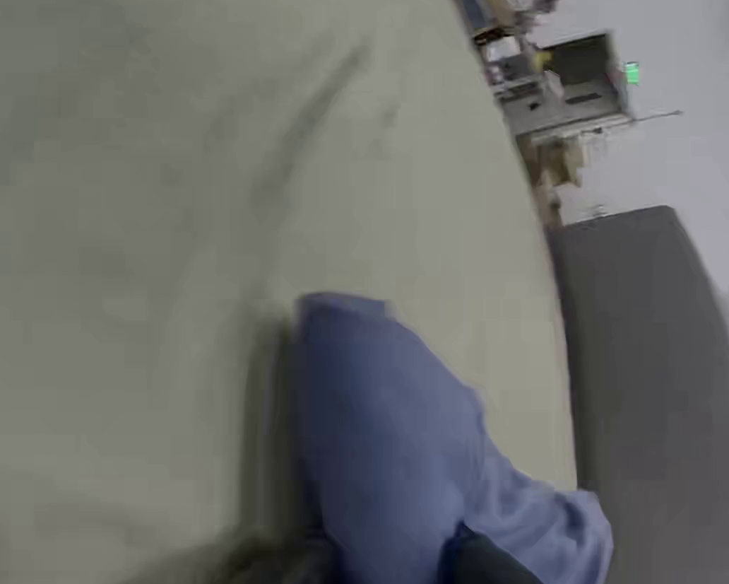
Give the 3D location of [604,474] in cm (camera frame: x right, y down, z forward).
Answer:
(57.0, 42.3, 77.0)

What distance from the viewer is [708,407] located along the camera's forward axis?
713mm

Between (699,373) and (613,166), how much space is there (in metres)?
6.71

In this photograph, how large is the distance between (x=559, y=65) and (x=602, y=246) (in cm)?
590.1

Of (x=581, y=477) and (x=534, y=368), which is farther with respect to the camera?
(x=581, y=477)

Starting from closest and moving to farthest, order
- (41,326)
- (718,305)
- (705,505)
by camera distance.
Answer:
(41,326), (705,505), (718,305)

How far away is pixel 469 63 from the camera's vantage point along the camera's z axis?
0.84 metres

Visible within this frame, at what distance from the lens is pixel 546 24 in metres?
4.50

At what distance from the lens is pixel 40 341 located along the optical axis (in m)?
0.07

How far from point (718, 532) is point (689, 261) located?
821 millimetres

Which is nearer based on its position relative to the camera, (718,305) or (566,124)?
(718,305)

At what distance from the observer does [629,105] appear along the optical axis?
5.04 meters

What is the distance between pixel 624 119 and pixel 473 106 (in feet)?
21.42

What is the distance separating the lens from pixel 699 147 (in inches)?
198.86

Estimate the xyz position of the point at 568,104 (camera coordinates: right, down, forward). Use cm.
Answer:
(332.3, -326.9, 578.9)

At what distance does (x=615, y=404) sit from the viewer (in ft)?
2.82

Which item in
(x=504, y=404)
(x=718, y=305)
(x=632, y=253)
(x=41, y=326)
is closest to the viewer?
(x=41, y=326)

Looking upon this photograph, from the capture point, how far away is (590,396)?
2.996 feet

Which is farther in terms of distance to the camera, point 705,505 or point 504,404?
point 705,505

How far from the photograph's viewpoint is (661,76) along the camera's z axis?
4.45 m

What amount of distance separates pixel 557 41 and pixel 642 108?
1787mm

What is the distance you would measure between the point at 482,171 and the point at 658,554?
877 millimetres

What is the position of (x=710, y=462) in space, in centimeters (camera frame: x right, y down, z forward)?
(80.4, 37.0, 63.4)
